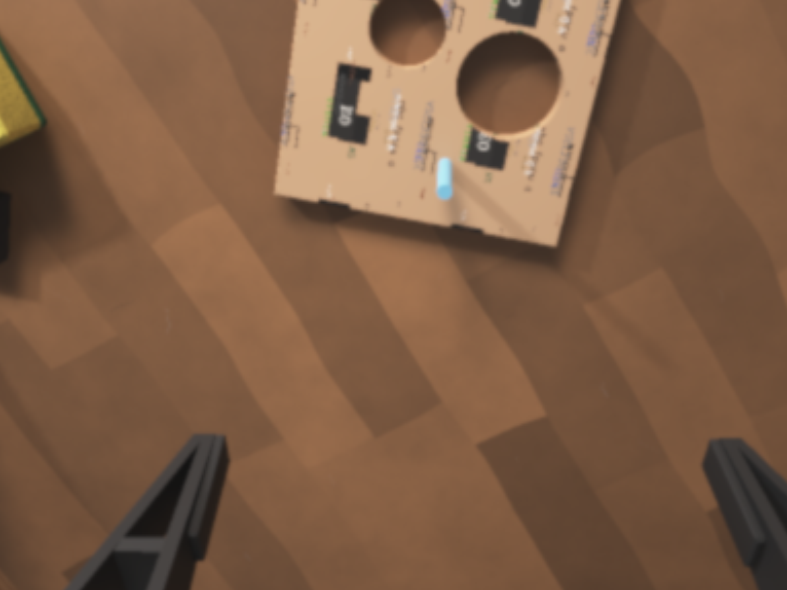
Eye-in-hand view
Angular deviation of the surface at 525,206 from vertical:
90°
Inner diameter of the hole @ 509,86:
5.3 centimeters
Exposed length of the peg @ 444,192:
5.4 centimeters
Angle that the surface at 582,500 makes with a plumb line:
90°
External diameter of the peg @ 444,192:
0.7 centimeters
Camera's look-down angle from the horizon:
66°
